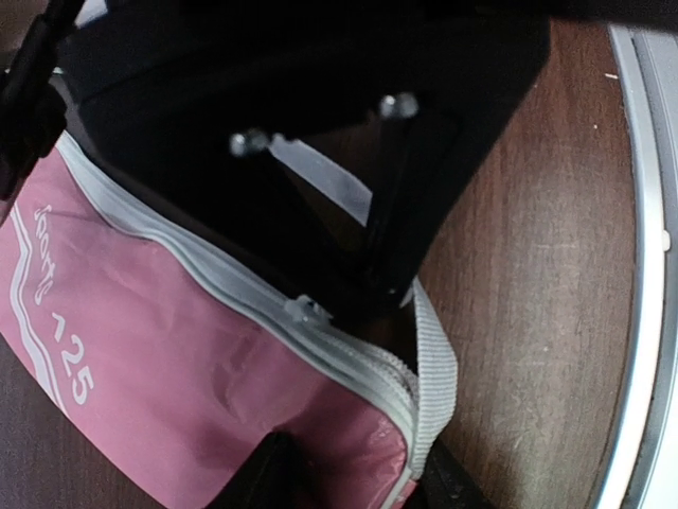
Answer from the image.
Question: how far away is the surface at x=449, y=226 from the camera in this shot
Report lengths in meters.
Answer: 0.116 meters

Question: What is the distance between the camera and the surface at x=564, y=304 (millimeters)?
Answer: 100 millimeters

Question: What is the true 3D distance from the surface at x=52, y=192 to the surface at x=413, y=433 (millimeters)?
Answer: 227 millimeters

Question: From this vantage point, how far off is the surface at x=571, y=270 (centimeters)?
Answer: 10.2 centimeters

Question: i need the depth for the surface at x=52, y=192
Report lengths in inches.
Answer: 6.4 inches

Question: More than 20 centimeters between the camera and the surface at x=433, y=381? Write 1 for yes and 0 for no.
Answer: 0

